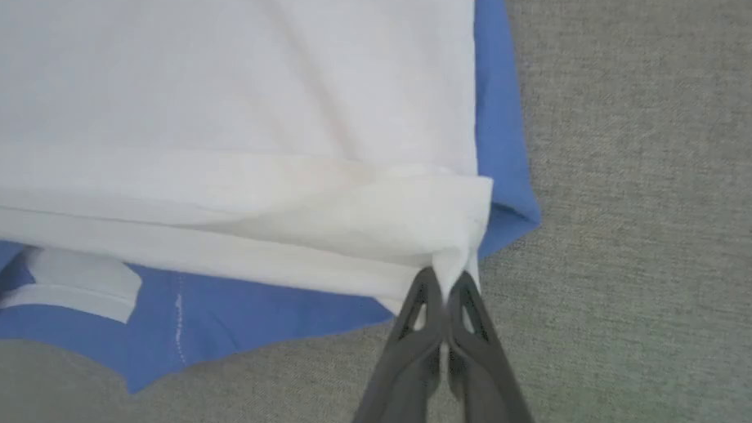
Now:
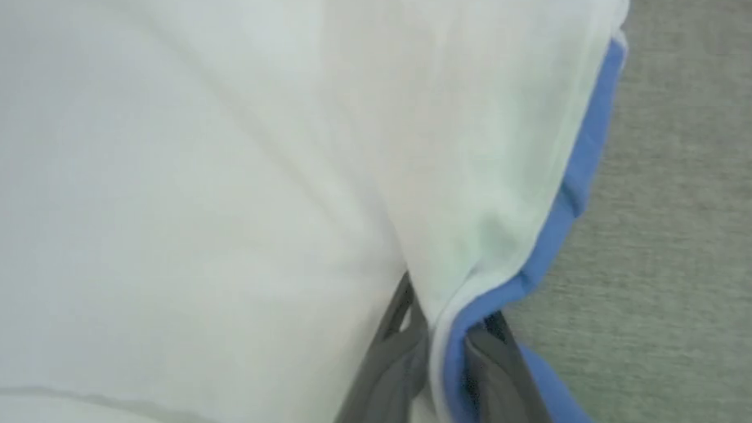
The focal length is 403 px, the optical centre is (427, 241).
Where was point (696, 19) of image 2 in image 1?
out of view
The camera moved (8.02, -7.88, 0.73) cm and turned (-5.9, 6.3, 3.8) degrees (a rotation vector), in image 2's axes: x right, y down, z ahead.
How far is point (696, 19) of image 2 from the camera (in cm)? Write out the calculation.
Same point in image 1: out of view, so can't triangulate
Depth ≈ 9.5 cm
